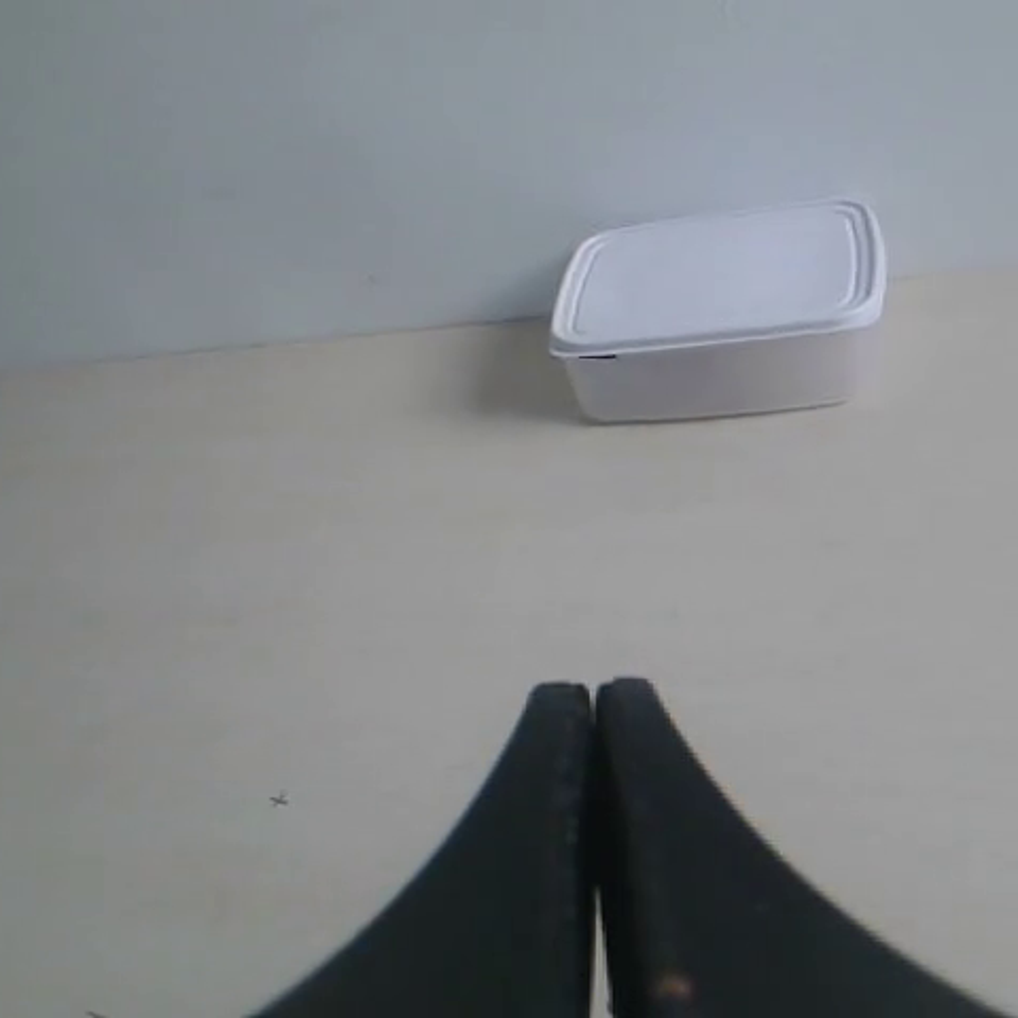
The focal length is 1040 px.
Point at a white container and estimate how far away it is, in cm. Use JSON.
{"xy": [720, 310], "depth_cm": 57.5}
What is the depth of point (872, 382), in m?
0.599
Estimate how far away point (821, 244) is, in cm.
60.1
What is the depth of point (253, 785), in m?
0.483
